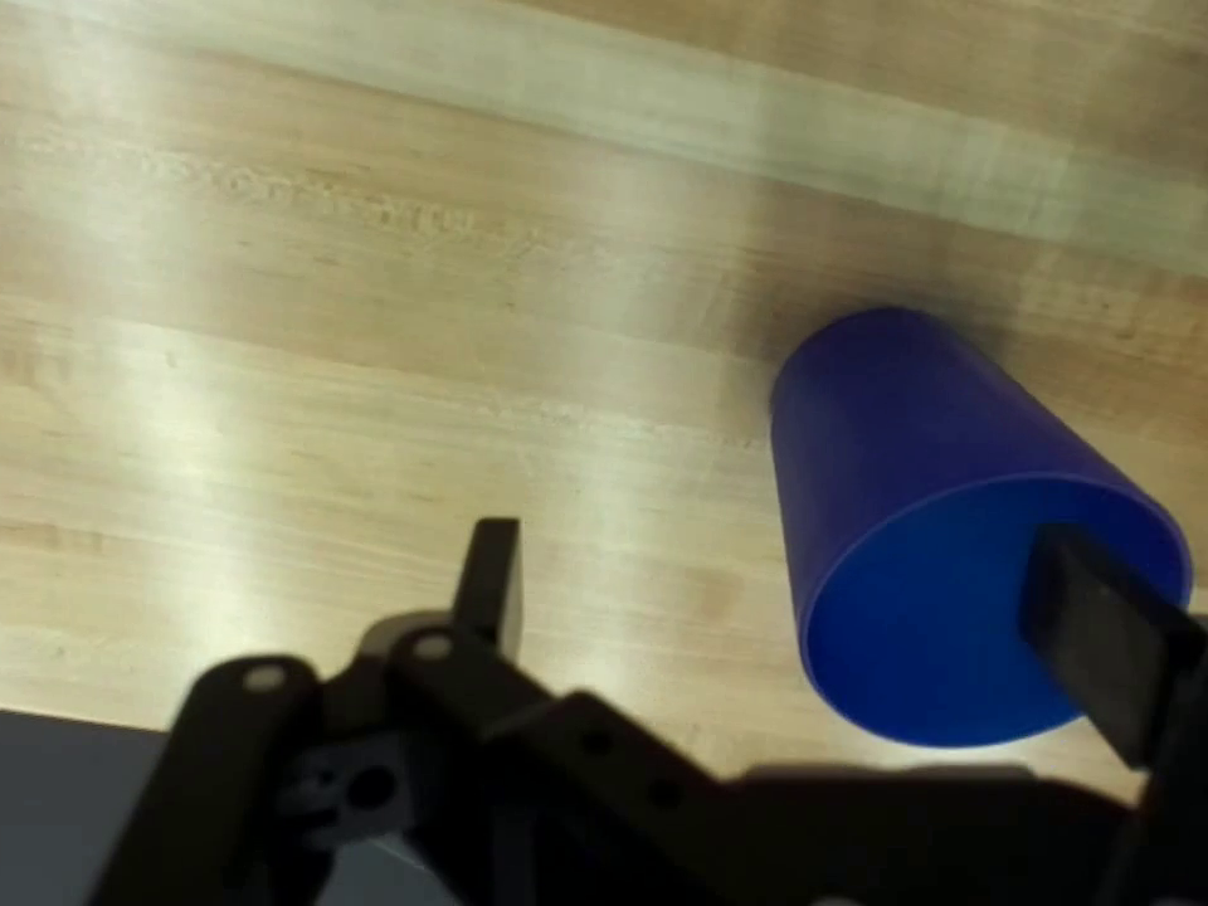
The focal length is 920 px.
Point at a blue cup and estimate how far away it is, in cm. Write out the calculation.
Pixel: (887, 415)
Edge pixels: (813, 685), (1048, 411)
Size in pixels = sqrt((1048 - 813)^2 + (685 - 411)^2) = 361 px
Actual size: about 8.1 cm
Distance = focal length * actual size / size in pixels = 920 * 8.1 / 361 = 20.6 cm
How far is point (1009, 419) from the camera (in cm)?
19.9
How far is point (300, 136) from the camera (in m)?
0.234
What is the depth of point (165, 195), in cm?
24.1
